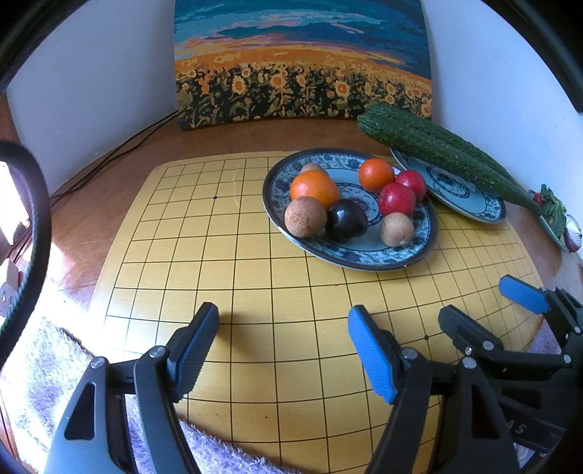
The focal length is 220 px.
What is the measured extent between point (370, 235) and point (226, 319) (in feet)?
0.38

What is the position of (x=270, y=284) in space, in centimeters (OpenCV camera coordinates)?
(-0.7, 2.2, 13.7)

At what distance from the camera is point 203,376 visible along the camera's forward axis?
100mm

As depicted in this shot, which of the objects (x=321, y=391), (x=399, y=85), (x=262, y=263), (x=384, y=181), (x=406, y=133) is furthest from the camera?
(x=399, y=85)

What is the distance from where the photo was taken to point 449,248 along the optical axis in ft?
0.51

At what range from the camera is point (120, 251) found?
15.1cm

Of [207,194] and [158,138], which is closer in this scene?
[207,194]

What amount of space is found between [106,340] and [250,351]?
3.94 inches

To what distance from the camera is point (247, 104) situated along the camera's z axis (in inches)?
11.79

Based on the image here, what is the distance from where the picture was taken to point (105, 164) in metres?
0.27

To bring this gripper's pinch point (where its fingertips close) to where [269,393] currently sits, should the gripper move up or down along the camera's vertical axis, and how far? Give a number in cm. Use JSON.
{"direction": "down", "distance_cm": 3.9}

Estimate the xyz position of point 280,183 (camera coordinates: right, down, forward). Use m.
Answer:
(-0.002, -0.056, 0.184)

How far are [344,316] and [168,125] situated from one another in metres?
0.43

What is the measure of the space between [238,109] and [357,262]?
309 millimetres

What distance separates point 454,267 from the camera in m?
0.14

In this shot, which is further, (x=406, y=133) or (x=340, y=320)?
(x=406, y=133)

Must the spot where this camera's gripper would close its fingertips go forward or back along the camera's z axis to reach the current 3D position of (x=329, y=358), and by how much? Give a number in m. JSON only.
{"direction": "back", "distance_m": 0.023}

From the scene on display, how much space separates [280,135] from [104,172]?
27.8cm

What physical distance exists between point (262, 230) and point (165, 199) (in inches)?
4.12

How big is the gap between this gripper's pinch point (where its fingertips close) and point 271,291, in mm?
12

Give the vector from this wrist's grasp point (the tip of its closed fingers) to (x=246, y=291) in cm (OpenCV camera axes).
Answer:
(-2.2, -0.9, 0.3)

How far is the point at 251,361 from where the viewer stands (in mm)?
107

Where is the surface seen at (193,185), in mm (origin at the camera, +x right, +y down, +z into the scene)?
(-88, -63, 202)

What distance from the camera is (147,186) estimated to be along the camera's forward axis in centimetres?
20.6

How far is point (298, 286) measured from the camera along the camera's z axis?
136 mm

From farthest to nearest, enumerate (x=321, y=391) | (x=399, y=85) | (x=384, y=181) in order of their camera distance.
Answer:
1. (x=399, y=85)
2. (x=384, y=181)
3. (x=321, y=391)

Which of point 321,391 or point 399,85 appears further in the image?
point 399,85
